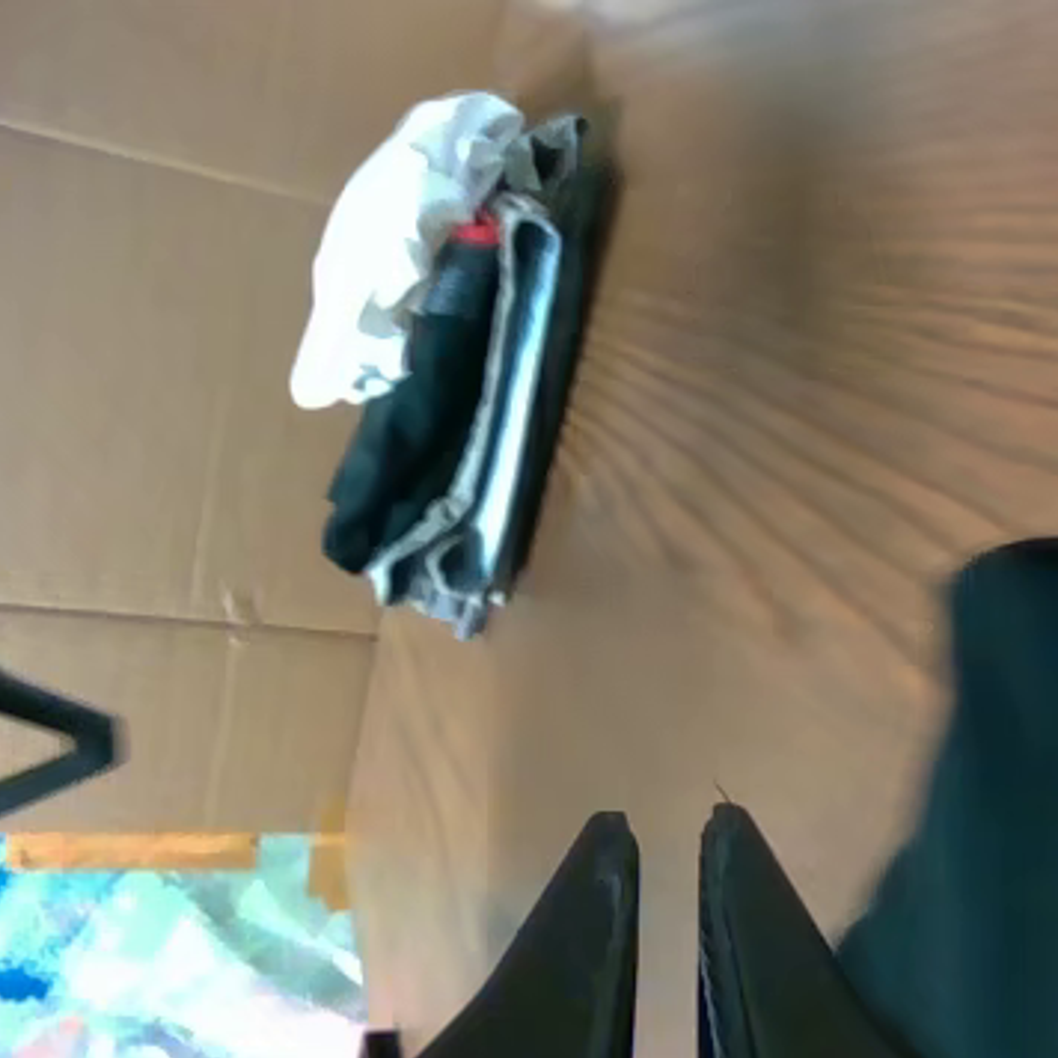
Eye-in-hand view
Q: What would a ruler say the black fabric at <417, 420> is, lengthwise? Answer in cm. Roughly is fine.
A: 19 cm
Q: Looking at the picture, what's the actual width of the black fabric at <417, 420>? Answer in cm. Roughly is fine.
A: 5 cm
Q: Find the depth of the black fabric at <417, 420>. Answer in cm. Roughly is fine.
A: 49 cm
